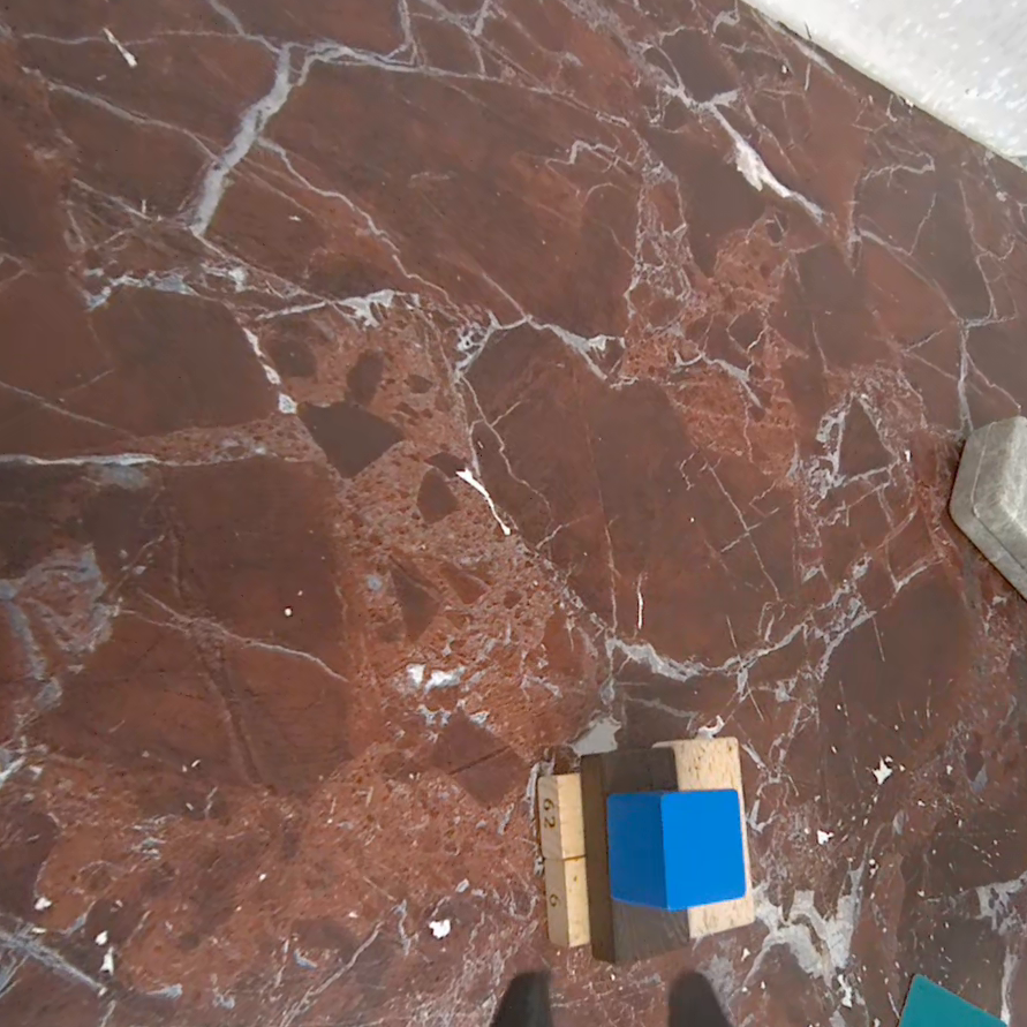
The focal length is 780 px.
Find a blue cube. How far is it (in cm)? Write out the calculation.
Pixel: (677, 833)
Edge pixels: (609, 854), (742, 846)
Apparent size = √((742 − 609)² + (854 − 846)²) = 133 px
Physical size ≈ 4.0 cm
Depth = focal length × physical size / apparent size = 780 × 4.0 / 133 = 23.5 cm
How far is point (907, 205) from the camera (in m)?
0.487
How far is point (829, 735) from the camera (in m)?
0.350
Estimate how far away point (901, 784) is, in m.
0.371
